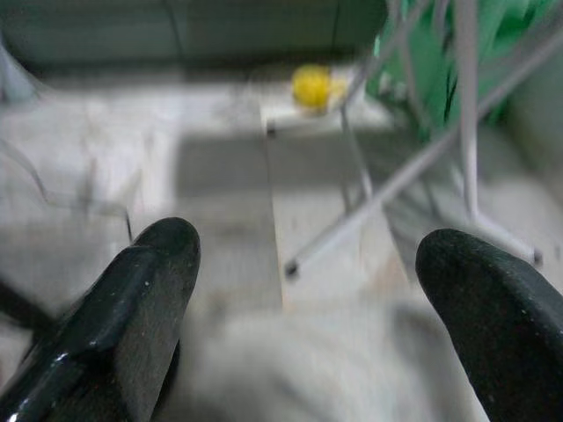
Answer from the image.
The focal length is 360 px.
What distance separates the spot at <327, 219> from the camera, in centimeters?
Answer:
Depth: 91.0 centimeters.
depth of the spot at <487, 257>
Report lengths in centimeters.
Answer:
Its depth is about 7.6 centimeters.
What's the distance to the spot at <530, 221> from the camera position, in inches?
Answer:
About 36.5 inches from the camera.
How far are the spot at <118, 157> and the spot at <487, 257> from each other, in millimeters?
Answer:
I'd say 1064 millimeters.
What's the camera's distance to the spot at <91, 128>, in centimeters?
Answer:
Roughly 105.6 centimeters.
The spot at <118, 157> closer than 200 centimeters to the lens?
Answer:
Yep
